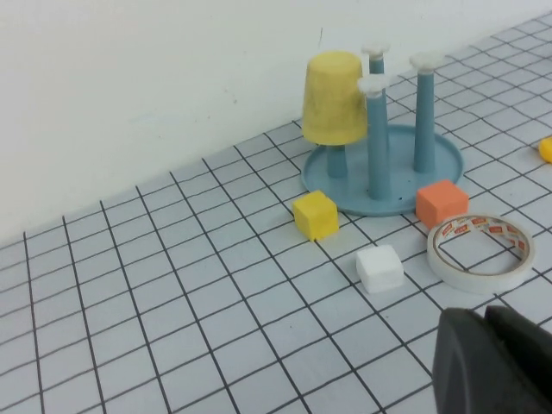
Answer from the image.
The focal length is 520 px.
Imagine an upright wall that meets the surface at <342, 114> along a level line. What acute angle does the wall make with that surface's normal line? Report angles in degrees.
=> 85
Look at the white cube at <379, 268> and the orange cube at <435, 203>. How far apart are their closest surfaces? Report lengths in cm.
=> 6.7
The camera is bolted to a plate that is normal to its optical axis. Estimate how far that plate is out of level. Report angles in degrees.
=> 54
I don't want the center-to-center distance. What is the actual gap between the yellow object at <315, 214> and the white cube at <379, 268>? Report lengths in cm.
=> 6.7
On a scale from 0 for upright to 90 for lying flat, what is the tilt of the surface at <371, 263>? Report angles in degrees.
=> 87
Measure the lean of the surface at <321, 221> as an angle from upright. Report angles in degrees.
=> 4
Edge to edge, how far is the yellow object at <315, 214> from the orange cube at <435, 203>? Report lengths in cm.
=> 8.1
